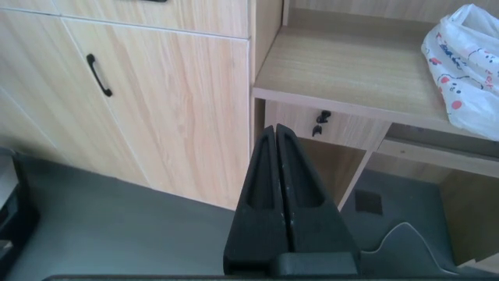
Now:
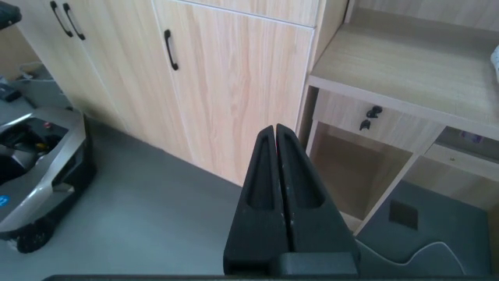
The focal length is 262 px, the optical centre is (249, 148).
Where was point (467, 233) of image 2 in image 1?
[425, 210]
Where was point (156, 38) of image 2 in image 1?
[79, 64]
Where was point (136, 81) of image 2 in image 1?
[67, 112]
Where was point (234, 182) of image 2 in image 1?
[198, 200]
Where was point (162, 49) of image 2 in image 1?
[89, 75]
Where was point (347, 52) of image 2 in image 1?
[289, 57]
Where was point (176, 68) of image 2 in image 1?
[109, 94]
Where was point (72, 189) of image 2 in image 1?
[9, 244]
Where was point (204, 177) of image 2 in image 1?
[166, 200]
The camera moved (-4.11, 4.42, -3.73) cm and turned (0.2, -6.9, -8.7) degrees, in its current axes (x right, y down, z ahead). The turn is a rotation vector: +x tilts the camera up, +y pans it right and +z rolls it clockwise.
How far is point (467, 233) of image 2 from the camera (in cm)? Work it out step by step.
In image 1: (425, 210)
Lens distortion: small
Corrected for the turn = (425, 210) rotated by (-0.2, 6.9, 8.7) degrees = (462, 248)
Parallax in y = 248 - 233 = 15 px
Pixels from centre = 248 - 148 = 100 px
Depth = (focal length * move down - pixels from centre * move ahead) / parallax = (262 * 4.42 - 100 * (-3.73)) / 15 = (1158.04 - (-373)) / 15 = 1531.04 / 15 = 102.1 cm
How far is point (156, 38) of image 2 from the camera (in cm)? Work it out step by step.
In image 1: (79, 64)
Lens distortion: small
Corrected for the turn = (79, 64) rotated by (-0.2, 6.9, 8.7) degrees = (134, 49)
Parallax in x = 134 - 156 = -22 px
Pixels from centre = 134 - 249 = -115 px
Depth = (focal length * move right - pixels from centre * move ahead) / parallax = (262 * (-4.11) - (-115) * (-3.73)) / (-22) = (-1076.82 - 428.95) / (-22) = -1505.77 / (-22) = 68.4 cm
